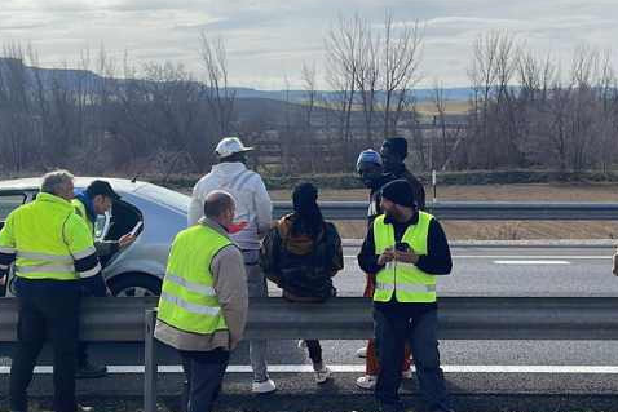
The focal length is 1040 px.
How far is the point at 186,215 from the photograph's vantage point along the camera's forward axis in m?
9.07

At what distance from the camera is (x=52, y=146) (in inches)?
2537

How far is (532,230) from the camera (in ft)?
76.6

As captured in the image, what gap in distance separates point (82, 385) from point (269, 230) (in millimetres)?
1872

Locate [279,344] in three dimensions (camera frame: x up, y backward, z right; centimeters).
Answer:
(-125, -934, -26)

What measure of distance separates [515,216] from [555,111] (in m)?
44.0

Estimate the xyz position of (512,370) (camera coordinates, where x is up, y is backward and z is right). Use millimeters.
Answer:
(-1309, -8178, 1624)

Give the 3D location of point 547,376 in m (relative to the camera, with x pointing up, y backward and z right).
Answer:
(-1.33, -7.95, 1.85)

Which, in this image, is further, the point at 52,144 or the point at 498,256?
the point at 52,144

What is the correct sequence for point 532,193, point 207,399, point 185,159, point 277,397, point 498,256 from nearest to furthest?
1. point 207,399
2. point 277,397
3. point 498,256
4. point 532,193
5. point 185,159

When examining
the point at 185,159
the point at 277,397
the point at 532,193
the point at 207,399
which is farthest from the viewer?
the point at 185,159

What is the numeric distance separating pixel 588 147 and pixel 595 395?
5304 cm

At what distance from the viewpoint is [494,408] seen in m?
7.03

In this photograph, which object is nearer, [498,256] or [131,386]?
[131,386]

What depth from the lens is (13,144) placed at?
64.3 meters

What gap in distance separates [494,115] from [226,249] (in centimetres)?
5846

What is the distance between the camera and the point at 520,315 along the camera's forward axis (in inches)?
275

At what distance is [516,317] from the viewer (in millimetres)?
6974

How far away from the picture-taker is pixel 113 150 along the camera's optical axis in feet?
207

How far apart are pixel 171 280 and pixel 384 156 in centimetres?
228

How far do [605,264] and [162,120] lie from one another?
50.6m

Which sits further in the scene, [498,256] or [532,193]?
[532,193]

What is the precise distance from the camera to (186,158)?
58061 mm
